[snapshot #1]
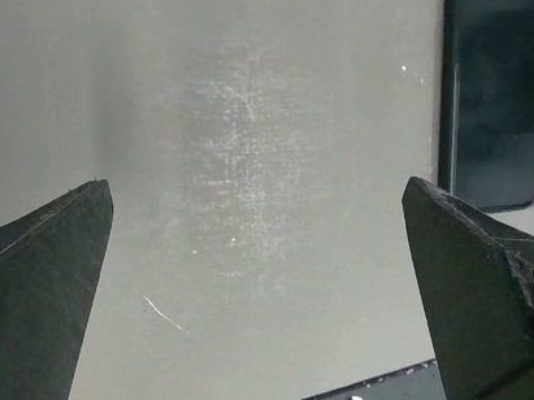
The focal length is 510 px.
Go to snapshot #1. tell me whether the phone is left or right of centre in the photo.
Right

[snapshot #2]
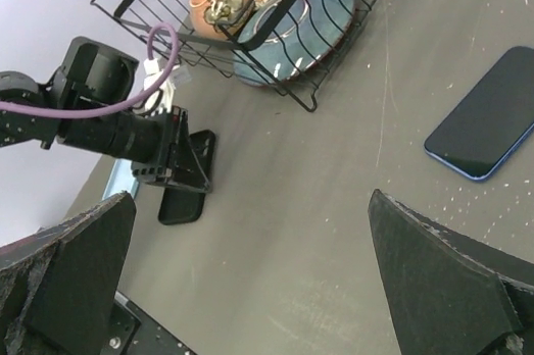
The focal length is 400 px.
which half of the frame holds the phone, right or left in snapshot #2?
Right

